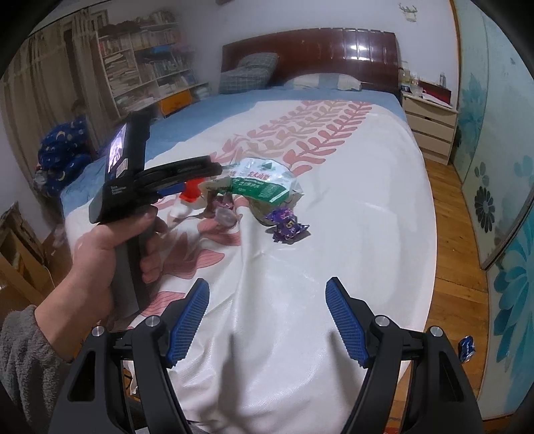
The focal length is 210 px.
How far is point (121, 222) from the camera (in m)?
0.157
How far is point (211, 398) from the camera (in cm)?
11.7
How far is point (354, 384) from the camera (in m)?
0.121
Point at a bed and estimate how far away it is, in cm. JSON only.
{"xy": [350, 207], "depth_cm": 27.3}
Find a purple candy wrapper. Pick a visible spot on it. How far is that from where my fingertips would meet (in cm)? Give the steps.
Where the fingertips would meet: pixel (267, 285), depth ≈ 12.9 cm
Purple candy wrapper: pixel (287, 227), depth ≈ 23.5 cm
Forward = object depth − fingertip depth = 23.5 − 12.9 = 10.6 cm
Right of the fingertips ≈ 2.4 cm
Down from the fingertips ≈ -3.8 cm
Total distance = √(forward² + right² + down²) = √(10.6² + 2.4² + (-3.8)²) = 11.5 cm
